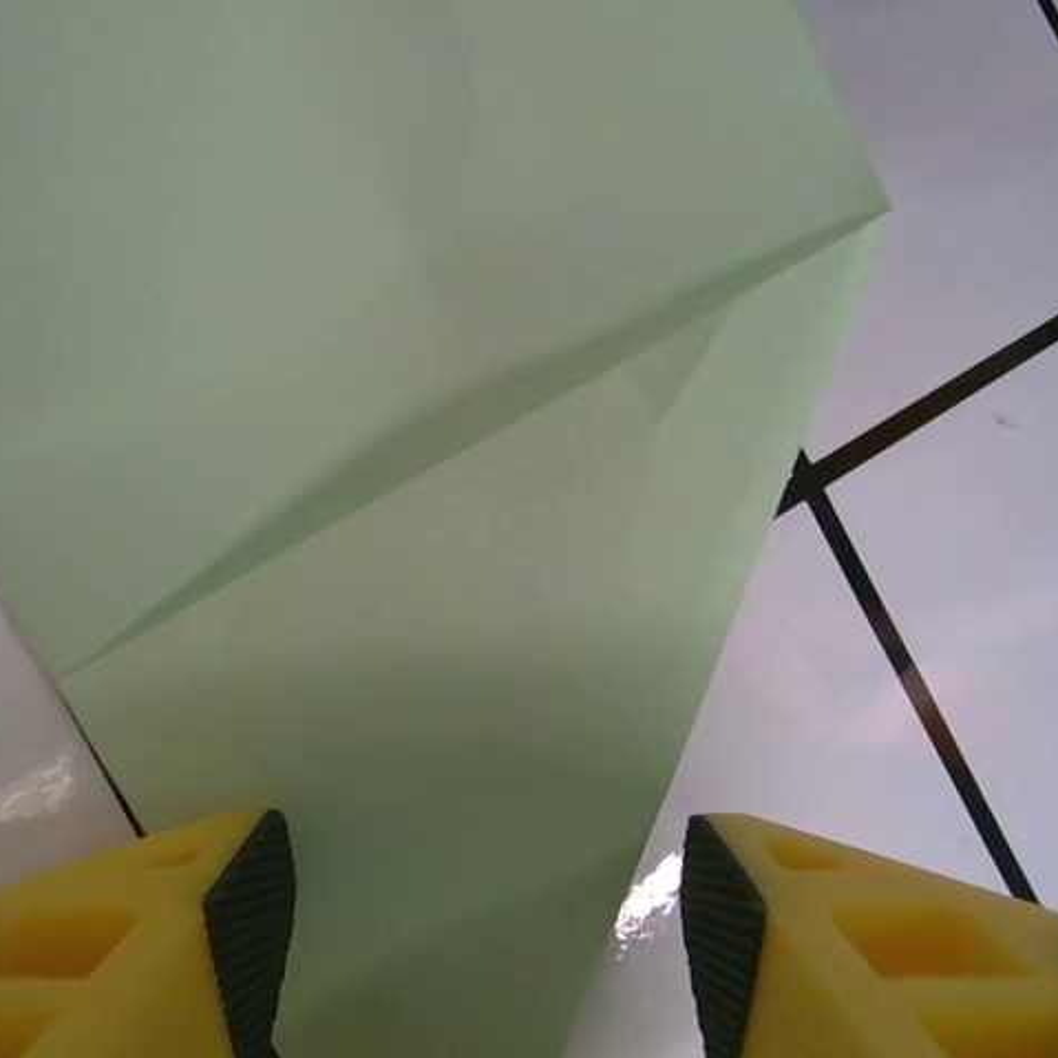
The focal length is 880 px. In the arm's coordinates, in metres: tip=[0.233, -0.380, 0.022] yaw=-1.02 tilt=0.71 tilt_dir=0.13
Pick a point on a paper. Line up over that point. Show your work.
Paper: pixel (350, 363)
Going straight down, the gripper lands at: (456, 837)
Gap right in the image: about -0.015 m
Gap up in the image: about 0.057 m
Image right, in the arm's axes = (cos(yaw), sin(yaw)) = (cos(-1.02), sin(-1.02)) = (0.523, -0.852)
Image up, in the arm's axes = (-sin(yaw), cos(yaw)) = (0.852, 0.523)
Move = gap right * image right + gap up * image up = -0.015 * (0.523, -0.852) + 0.057 * (0.852, 0.523) = (0.041, 0.043) m
Target = tip + move = (0.233, -0.380) + (0.041, 0.043) = (0.274, -0.337) m
Distance to move = sqrt(0.041^2 + 0.043^2) = 0.059 m
Lined up before moving (within 0.02 m)? 0.059 >= 0.02, so no
